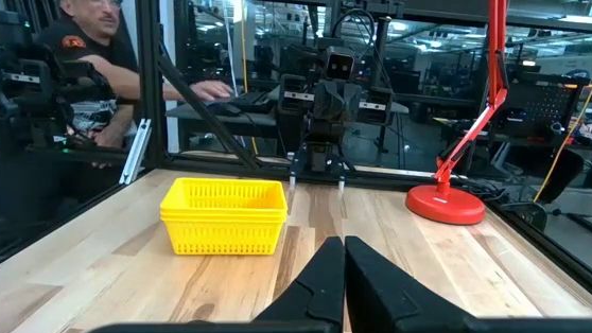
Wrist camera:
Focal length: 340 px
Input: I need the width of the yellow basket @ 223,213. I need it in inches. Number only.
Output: 5.9
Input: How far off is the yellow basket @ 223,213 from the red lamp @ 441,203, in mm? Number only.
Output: 422
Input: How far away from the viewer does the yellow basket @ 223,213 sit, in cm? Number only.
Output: 41.6
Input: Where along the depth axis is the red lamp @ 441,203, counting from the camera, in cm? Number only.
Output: 64.8
